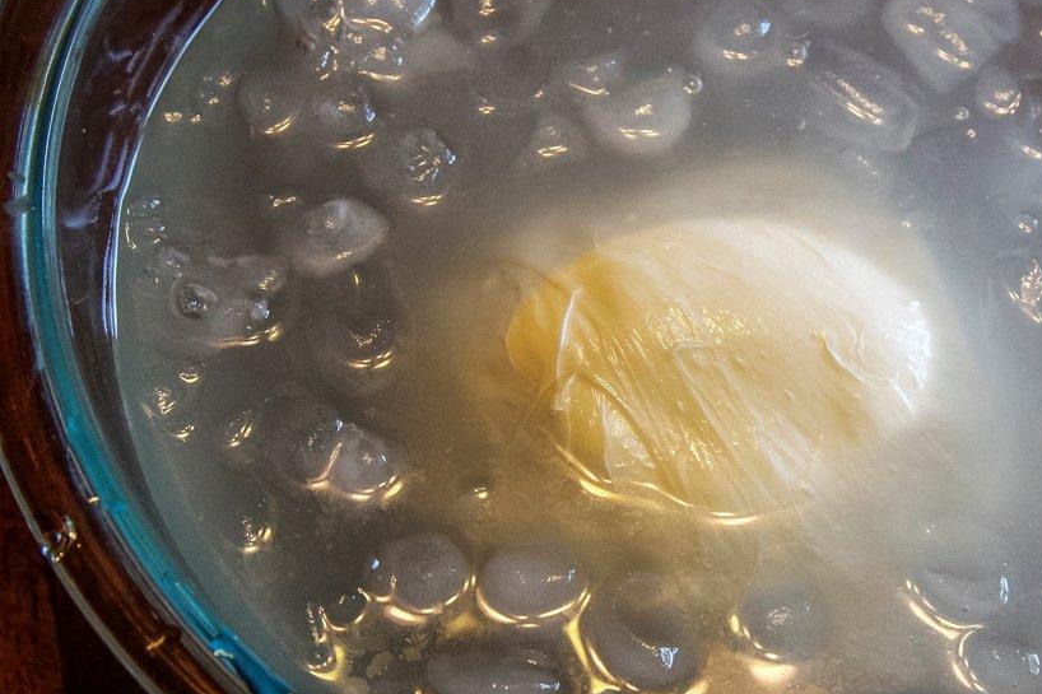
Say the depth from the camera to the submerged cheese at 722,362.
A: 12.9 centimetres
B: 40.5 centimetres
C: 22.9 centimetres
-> B
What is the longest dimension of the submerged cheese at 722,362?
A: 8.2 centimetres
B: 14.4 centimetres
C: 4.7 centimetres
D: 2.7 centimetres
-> A
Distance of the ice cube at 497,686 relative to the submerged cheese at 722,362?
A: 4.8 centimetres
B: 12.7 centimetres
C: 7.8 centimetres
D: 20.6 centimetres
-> C
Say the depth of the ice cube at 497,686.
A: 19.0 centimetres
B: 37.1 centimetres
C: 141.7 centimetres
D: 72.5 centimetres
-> B
